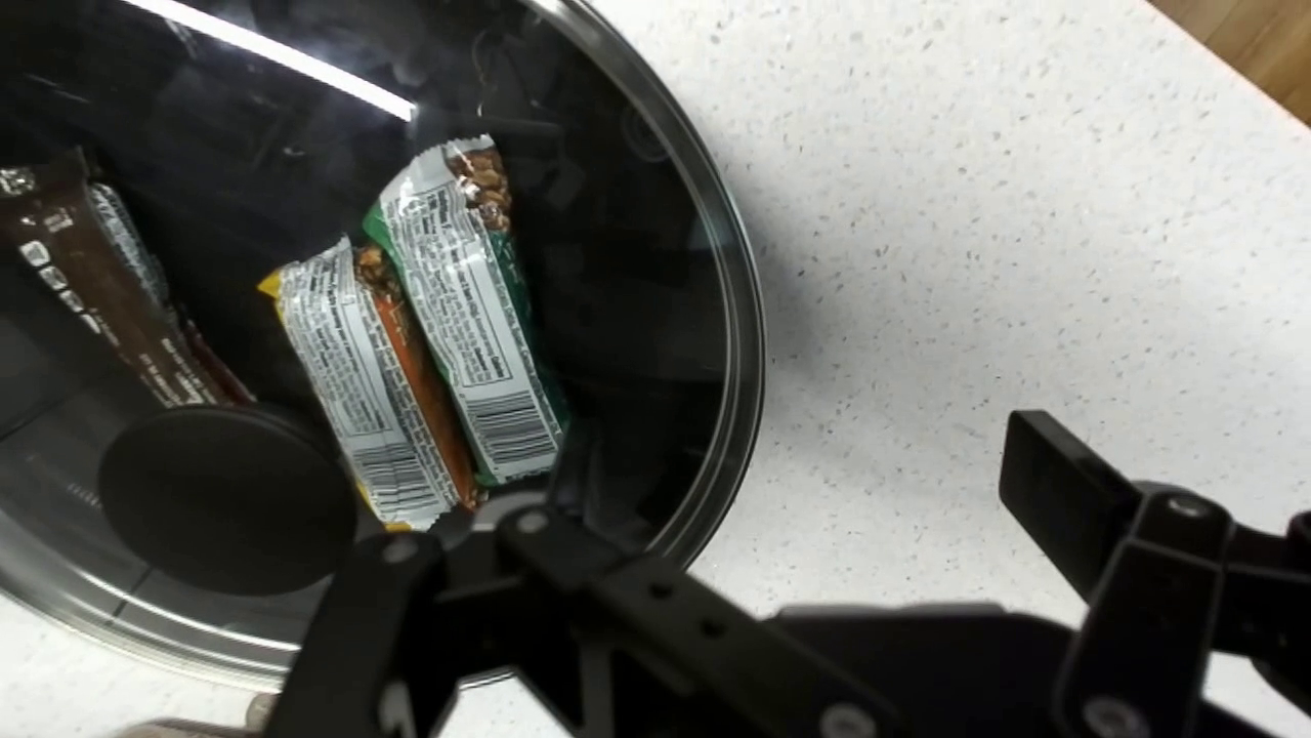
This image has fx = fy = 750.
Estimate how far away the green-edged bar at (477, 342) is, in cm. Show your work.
Physical span ~ 12.6 cm
Edge pixels: (420, 151), (518, 479)
Span in the image = sqrt((518 - 420)**2 + (479 - 151)**2) = 342 px
Distance from the camera = focal length * physical span / span in the image = 750 * 12.6 / 342 = 27.6 cm
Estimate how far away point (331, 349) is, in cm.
25.7
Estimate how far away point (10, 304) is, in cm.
26.1
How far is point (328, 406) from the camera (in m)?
0.270
